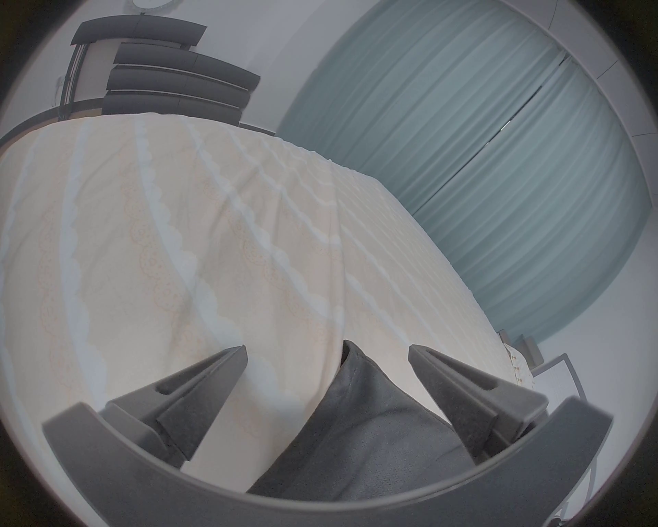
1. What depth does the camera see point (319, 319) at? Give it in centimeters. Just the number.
13.9
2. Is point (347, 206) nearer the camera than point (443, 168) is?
Yep.
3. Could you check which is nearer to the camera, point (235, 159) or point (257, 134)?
point (235, 159)
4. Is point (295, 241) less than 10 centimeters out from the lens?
Nope.
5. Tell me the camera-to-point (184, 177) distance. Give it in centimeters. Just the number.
13.6
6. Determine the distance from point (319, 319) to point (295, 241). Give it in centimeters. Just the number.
8.4
